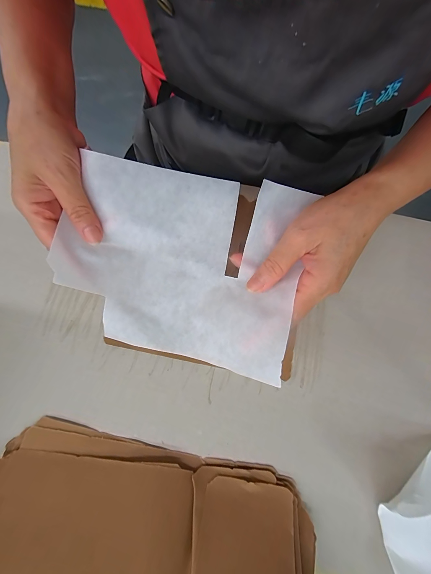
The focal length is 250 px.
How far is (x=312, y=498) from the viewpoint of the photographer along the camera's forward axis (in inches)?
9.05

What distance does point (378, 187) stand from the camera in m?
0.20

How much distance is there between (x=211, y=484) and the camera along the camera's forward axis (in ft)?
0.73

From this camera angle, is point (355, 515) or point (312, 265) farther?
point (355, 515)

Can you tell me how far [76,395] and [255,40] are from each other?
12.87 inches

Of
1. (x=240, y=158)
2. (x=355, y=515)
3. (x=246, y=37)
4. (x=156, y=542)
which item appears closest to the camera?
(x=246, y=37)

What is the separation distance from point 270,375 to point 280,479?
4.28 inches

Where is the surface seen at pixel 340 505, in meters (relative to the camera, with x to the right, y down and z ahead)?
(0.112, 0.196, 0.227)

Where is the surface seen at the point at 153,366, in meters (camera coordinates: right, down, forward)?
(-0.062, 0.080, 0.256)

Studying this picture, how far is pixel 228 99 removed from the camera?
23.0 centimetres

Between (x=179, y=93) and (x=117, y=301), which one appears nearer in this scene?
(x=117, y=301)

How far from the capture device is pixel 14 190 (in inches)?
8.40

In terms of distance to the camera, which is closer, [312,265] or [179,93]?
[312,265]

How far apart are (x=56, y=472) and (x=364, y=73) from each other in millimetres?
400

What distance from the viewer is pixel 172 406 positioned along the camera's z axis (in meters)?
0.25

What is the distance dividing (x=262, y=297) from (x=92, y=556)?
233 mm

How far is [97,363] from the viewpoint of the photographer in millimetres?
257

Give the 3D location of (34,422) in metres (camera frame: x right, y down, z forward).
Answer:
(-0.172, 0.128, 0.242)

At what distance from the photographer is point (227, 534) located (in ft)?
0.67

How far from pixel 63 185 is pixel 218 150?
0.17 metres

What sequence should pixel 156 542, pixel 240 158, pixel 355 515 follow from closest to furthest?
pixel 156 542
pixel 355 515
pixel 240 158

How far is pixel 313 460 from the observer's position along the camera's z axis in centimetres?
23.9

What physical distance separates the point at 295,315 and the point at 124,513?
0.688 ft
